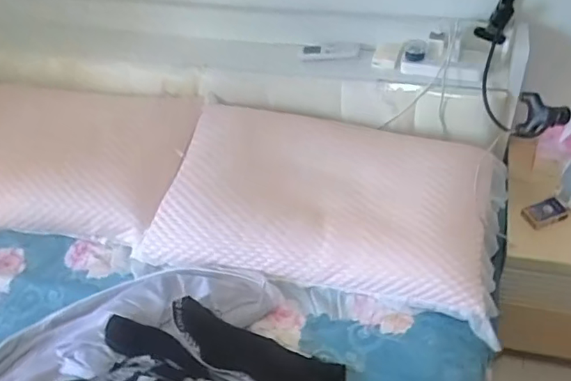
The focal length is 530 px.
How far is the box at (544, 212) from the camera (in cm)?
116.4
